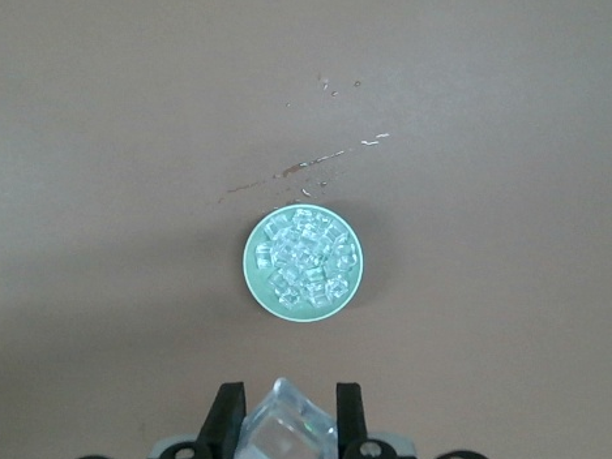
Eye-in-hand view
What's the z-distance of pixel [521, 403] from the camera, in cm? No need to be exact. 63 cm
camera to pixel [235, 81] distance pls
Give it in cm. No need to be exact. 59 cm
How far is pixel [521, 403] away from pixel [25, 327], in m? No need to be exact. 0.63 m
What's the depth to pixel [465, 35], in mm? 572 mm
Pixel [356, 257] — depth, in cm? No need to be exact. 57 cm
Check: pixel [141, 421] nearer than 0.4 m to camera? no
